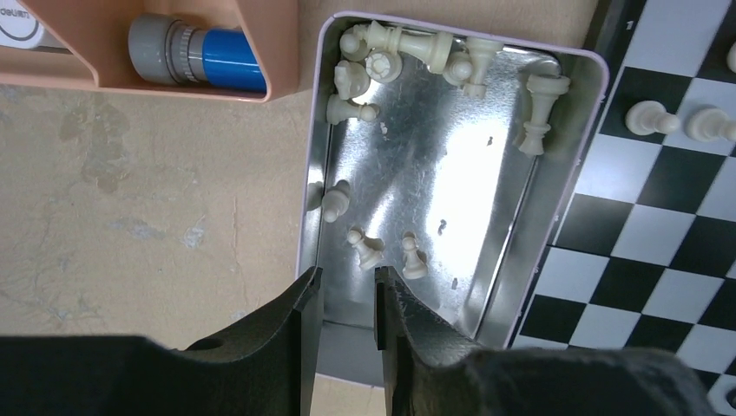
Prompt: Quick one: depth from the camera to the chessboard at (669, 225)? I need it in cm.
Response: About 19.6 centimeters.

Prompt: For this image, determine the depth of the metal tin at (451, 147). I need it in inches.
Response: It's 8.1 inches away.

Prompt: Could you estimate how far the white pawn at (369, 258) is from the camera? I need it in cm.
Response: I'd say 22.2 centimeters.

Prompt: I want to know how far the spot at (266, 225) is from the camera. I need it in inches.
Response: 9.4 inches.

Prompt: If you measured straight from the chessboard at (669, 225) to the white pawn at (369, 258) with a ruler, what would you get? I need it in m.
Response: Around 0.163 meters, point to point.

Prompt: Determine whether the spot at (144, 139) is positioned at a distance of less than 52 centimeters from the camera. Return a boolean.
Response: True

